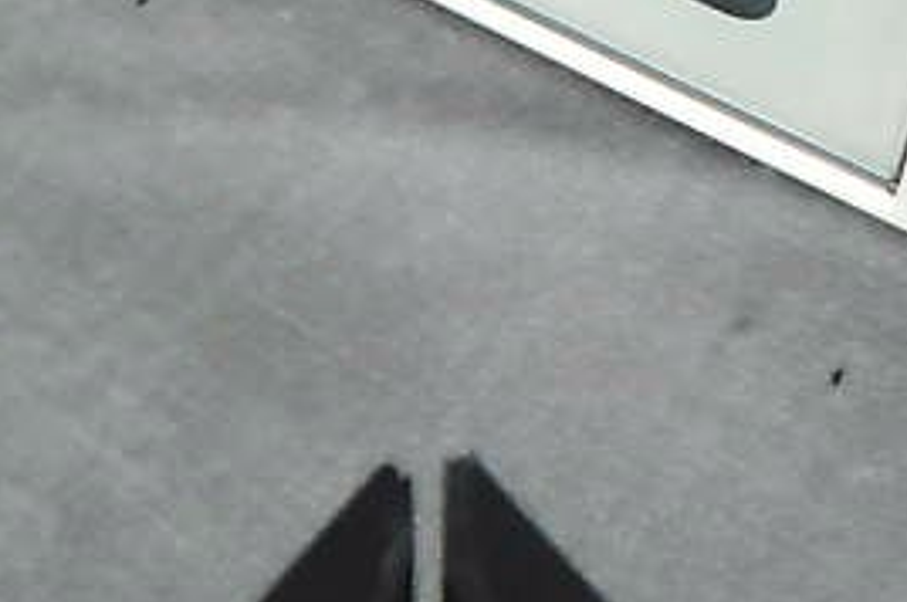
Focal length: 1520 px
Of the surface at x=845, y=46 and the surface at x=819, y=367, the surface at x=845, y=46 is higher.
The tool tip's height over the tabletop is 21.7 cm.
